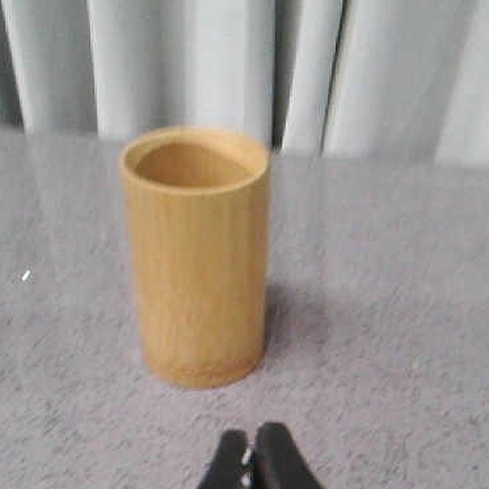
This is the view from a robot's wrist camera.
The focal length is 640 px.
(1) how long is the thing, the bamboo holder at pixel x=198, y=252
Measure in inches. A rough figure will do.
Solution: ~6 in
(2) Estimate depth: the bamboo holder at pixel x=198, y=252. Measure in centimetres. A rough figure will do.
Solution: ~33 cm
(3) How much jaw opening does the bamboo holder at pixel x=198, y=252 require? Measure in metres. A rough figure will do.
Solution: ~0.08 m
